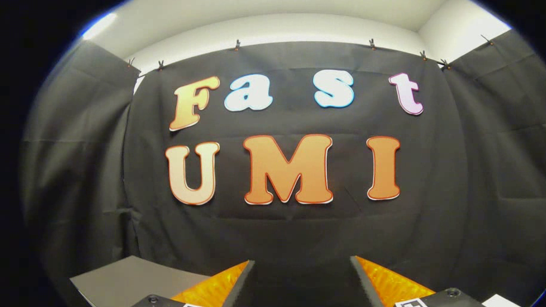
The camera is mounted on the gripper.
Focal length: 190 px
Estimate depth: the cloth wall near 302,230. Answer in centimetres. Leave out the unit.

72.2

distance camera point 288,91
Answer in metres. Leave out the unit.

0.860

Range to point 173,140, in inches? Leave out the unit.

35.9

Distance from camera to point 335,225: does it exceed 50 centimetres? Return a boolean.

true

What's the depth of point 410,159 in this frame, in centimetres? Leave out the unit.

70.3

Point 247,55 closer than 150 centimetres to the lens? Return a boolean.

true

